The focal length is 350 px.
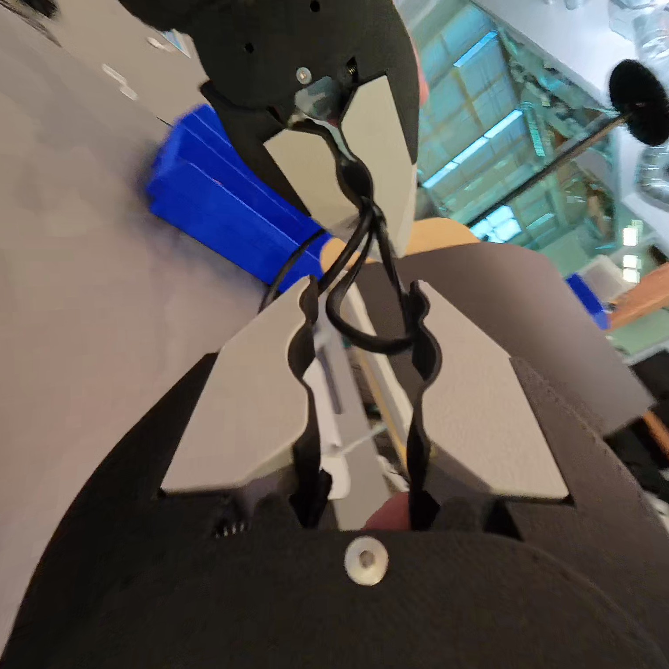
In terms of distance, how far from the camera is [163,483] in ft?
0.222

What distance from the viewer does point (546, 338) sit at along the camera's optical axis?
1.464ft

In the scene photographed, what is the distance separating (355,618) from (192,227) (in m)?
0.547

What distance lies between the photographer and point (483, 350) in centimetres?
9.2

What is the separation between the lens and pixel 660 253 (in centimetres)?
330.1

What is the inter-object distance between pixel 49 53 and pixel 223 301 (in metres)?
0.419

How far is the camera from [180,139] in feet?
1.954

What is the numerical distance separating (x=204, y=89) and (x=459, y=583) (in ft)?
0.621

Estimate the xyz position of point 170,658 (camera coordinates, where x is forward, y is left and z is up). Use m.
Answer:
(0.045, 0.018, -0.037)

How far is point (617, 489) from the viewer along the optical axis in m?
0.060

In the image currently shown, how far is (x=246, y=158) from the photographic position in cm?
17.0

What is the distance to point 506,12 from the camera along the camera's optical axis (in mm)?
3360

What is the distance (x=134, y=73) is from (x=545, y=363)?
0.965 metres

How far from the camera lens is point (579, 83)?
2.746 m

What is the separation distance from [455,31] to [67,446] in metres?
6.220

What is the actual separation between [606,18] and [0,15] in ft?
13.723

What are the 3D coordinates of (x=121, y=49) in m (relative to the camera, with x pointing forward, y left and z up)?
(0.777, 0.453, 0.622)

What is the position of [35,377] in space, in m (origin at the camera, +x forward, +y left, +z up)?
(0.301, 0.230, -0.031)
